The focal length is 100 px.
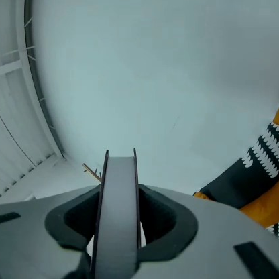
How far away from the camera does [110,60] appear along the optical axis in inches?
17.24

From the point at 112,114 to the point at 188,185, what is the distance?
75.8 cm

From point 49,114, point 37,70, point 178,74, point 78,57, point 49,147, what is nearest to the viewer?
point 178,74

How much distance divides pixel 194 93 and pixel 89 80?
0.63 m

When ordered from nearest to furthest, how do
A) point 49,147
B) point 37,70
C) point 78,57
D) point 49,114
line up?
point 78,57, point 37,70, point 49,114, point 49,147

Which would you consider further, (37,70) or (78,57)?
(37,70)

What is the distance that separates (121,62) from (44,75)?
45.86 inches

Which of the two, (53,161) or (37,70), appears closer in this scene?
(37,70)

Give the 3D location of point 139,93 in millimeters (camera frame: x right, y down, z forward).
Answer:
(7, -236, 488)

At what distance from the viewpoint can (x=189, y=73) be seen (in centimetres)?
34.8

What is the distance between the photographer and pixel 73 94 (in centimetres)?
72.0

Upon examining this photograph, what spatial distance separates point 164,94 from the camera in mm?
445

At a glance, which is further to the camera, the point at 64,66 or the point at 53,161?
the point at 53,161

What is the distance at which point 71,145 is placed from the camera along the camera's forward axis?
4.691ft

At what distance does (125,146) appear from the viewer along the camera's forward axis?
2.576 ft

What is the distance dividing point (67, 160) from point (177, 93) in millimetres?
2450

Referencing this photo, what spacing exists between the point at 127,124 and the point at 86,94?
399 millimetres

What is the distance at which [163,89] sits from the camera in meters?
0.43

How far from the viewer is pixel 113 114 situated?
652 millimetres

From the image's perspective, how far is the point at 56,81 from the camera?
0.73 metres

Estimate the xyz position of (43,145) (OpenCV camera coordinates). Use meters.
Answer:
(-1.958, 0.164, 1.535)

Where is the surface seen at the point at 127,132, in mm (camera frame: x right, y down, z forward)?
(-79, -48, 686)

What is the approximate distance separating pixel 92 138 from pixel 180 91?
2.943 feet
